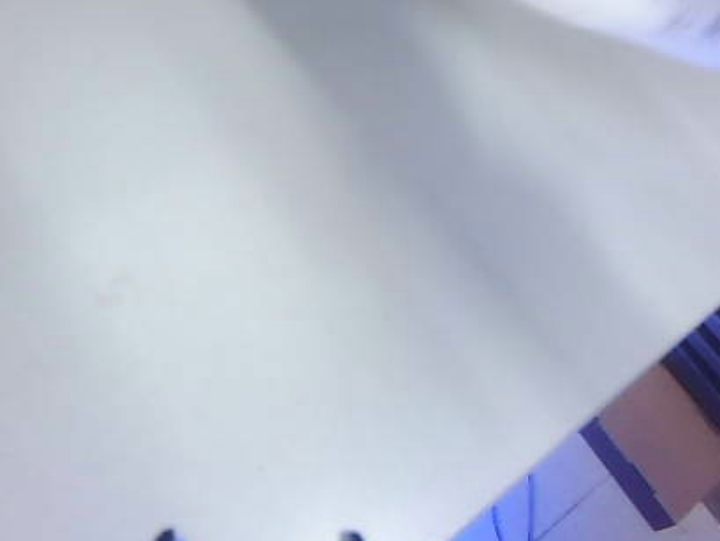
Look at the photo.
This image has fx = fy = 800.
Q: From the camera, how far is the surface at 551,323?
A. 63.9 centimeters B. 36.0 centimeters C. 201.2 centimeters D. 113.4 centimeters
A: B
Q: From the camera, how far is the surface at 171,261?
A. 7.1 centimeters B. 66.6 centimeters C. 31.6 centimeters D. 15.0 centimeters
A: C
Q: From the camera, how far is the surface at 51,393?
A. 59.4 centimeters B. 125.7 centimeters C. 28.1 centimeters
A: C
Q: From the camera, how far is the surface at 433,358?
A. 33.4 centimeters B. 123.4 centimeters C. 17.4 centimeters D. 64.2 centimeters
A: A
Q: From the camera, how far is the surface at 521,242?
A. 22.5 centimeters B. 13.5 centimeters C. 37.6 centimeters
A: C
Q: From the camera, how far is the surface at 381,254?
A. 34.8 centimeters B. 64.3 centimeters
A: A
